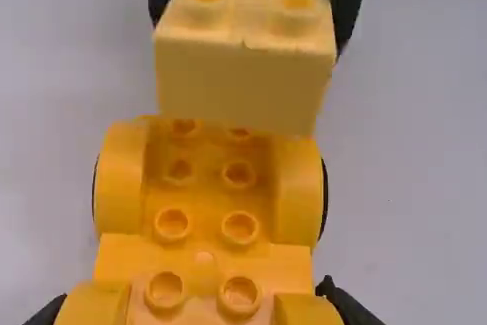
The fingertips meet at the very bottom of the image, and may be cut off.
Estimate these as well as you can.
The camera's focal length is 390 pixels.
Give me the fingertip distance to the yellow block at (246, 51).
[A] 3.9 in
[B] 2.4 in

B

